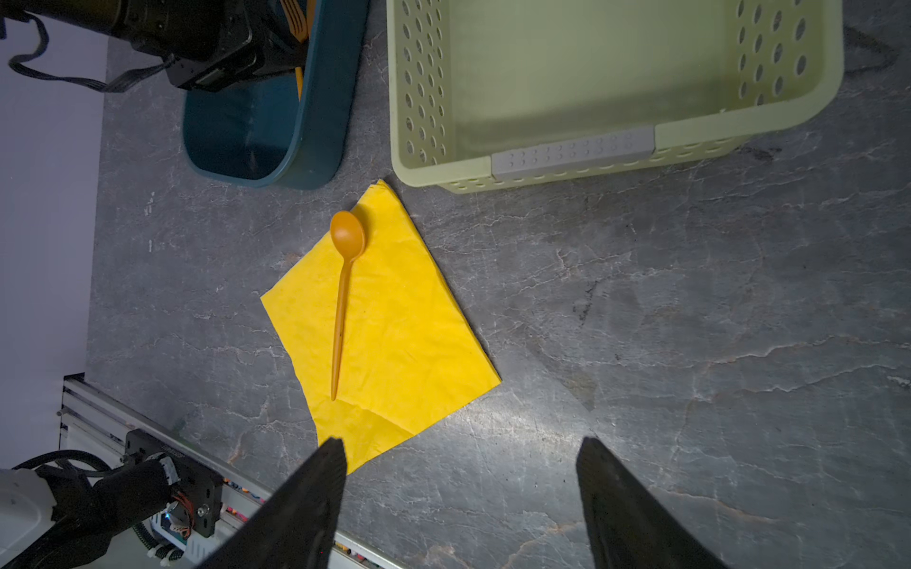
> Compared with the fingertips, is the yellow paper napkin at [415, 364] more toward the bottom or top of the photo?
Top.
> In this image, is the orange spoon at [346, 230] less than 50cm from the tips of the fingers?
Yep.
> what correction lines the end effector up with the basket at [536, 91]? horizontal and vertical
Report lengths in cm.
right by 6.2 / up by 9.4
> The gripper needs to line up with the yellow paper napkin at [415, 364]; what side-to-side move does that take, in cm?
left by 3.6
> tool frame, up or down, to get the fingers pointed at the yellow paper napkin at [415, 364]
down
